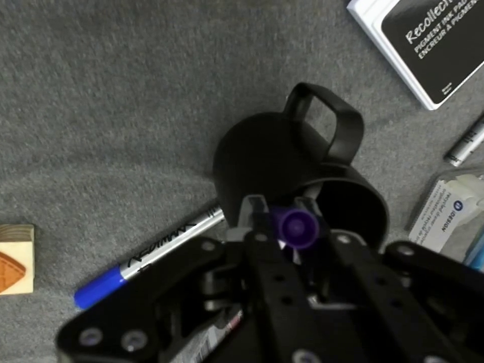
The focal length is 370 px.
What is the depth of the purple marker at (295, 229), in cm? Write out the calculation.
True span: about 1.8 cm
Endpoints: (294, 206), (297, 249)
Apparent span = sqrt((297 - 294)^2 + (249 - 206)^2) = 43 px
Depth = focal length * true span / apparent span = 370 * 1.8 / 43 = 15.5 cm
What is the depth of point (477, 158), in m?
0.380
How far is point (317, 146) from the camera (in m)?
0.216
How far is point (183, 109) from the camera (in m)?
0.251
